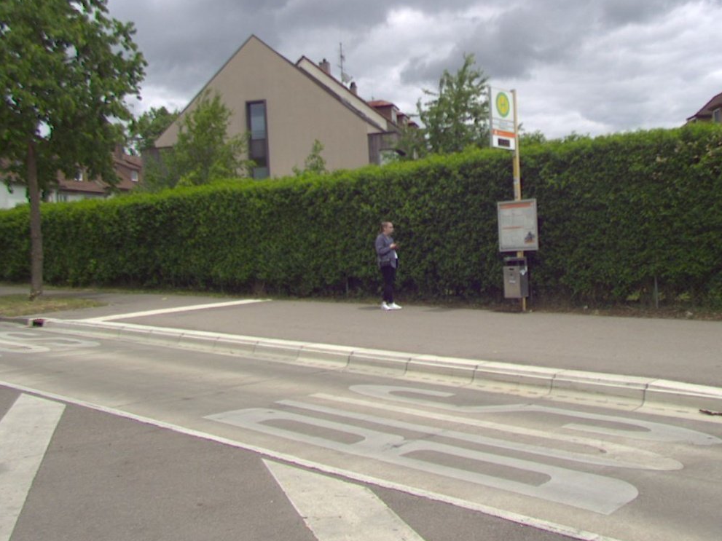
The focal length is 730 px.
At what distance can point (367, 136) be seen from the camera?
37.4 metres

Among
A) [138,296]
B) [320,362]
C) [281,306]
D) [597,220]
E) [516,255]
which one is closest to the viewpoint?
[320,362]

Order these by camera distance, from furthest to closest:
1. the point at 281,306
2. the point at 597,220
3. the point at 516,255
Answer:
the point at 281,306, the point at 516,255, the point at 597,220

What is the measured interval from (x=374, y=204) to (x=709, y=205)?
7089 mm

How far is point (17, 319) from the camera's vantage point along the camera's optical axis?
16.8 metres

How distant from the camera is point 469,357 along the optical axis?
28.3ft

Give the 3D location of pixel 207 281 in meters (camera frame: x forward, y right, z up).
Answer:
(20.82, -4.27, -0.29)

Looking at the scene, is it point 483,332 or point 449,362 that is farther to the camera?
point 483,332

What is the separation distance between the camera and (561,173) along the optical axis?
41.1 feet

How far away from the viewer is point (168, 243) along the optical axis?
2197 centimetres

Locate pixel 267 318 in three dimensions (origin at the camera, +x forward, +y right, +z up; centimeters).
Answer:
(1403, -174, -88)

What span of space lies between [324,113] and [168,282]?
695 inches

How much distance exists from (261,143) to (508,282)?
92.5ft

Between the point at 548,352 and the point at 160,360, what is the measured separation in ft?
17.6

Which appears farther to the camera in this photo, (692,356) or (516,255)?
(516,255)

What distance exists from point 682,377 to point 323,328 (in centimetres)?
648

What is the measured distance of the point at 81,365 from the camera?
10.1 meters

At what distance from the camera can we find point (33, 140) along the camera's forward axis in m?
19.0

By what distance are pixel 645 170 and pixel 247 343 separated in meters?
6.84

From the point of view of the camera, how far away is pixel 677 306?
1164cm

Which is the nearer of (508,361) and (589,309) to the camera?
(508,361)

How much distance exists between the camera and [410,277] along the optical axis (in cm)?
1539

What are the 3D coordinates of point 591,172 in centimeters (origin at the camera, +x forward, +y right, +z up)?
(1212, 395, 163)
